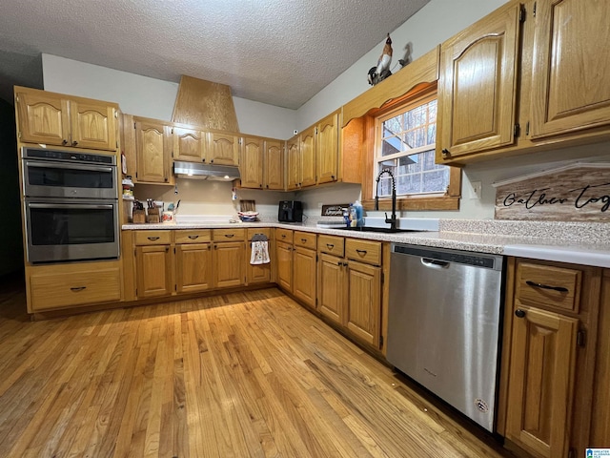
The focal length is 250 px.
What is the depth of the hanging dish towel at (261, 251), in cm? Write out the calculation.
Endpoints: (259, 241), (259, 264)
Physical size ~ 31.8 cm
Apparent size = 264 - 241 = 23 px
Distance from the camera = focal length * physical size / apparent size = 250 * 31.8 / 23 = 345.7 cm
